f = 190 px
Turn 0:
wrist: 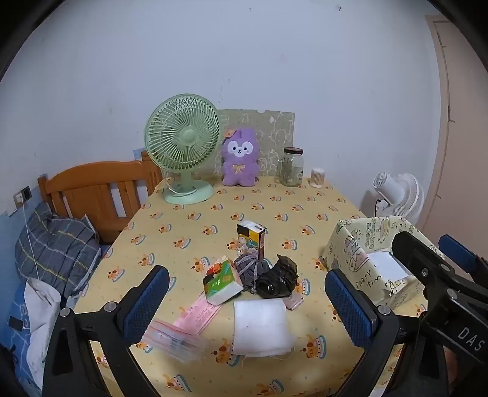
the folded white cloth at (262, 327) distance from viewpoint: 8.1 inches
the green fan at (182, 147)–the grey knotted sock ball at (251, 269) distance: 13.3 inches
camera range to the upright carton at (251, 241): 12.8 inches
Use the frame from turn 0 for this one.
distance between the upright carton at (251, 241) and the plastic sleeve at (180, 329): 7.4 inches
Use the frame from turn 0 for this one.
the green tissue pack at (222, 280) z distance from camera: 10.0 inches
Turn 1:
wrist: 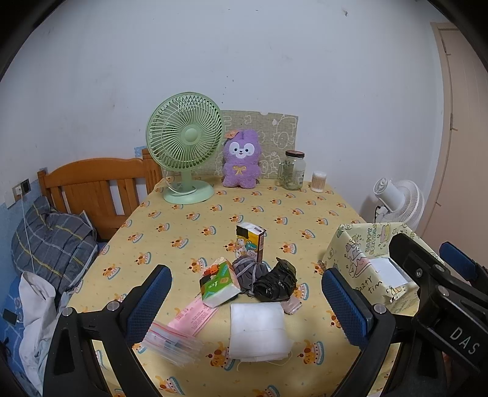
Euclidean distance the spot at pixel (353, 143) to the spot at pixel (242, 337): 33.8 inches
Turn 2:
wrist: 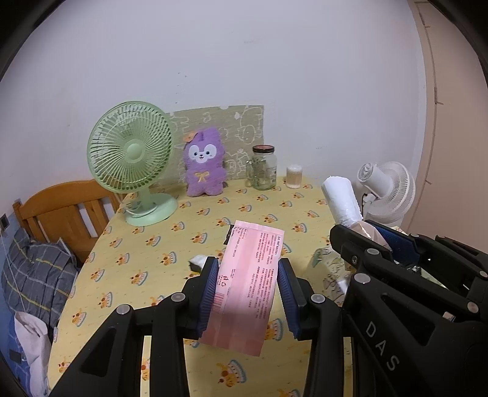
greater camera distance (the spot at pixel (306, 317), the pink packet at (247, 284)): the pink packet at (247, 284)
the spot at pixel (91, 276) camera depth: 11.5 inches
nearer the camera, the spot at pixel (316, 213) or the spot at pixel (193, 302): the spot at pixel (193, 302)
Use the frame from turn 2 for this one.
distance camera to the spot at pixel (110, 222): 18.6 inches
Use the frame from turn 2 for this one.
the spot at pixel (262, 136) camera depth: 25.2 inches
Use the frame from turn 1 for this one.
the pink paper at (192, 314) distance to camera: 9.0 inches
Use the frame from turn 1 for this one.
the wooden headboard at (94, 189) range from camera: 27.9 inches
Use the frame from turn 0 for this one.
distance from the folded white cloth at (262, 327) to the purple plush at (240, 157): 21.8 inches
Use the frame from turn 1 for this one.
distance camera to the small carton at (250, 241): 12.5 inches
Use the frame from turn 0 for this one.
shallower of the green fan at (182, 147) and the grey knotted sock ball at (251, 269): the grey knotted sock ball
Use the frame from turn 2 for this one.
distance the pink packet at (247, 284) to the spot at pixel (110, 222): 21.9 inches
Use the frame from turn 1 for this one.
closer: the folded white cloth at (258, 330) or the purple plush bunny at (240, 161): the folded white cloth
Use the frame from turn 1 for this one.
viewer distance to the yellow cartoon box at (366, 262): 8.2 inches
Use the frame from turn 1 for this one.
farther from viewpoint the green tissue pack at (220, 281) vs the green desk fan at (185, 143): the green desk fan
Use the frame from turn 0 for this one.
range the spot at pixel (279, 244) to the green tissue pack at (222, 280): 7.0 inches
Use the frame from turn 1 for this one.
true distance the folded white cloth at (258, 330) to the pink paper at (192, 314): 3.7 inches
